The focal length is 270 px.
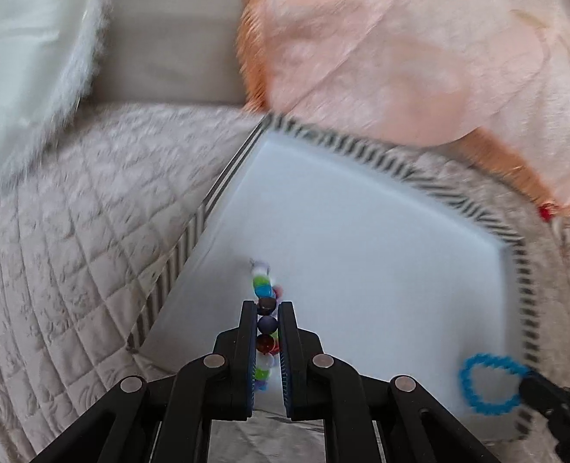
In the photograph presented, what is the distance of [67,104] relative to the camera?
0.566ft

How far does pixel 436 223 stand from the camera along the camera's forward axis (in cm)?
25.1

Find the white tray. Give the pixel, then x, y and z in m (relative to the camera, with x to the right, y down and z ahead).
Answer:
(377, 240), at (0.079, 0.007, 0.221)

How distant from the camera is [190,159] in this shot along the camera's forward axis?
0.242 meters

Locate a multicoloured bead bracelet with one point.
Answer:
(264, 286)

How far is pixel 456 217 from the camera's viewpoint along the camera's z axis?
0.811ft

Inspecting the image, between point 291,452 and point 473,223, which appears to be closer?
point 291,452

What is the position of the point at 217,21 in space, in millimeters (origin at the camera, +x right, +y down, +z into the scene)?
(-73, -250, 237)

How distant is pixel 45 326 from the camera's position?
0.424ft

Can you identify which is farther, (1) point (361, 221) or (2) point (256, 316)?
(1) point (361, 221)

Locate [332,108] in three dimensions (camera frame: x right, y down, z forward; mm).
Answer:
(58, -147, 292)

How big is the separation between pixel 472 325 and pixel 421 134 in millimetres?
233

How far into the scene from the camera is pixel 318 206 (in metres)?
0.227

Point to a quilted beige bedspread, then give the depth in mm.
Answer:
[51,245], 163 mm

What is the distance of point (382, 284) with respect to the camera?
7.85 inches

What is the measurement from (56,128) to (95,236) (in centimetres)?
13.6

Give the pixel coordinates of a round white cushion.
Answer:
(4, 63)

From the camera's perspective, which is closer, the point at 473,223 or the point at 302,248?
the point at 302,248

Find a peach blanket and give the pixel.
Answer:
[421,50]

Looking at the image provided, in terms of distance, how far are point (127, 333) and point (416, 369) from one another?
211 mm

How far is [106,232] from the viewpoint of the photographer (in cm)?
18.3

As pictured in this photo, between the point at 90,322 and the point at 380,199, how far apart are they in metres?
0.268
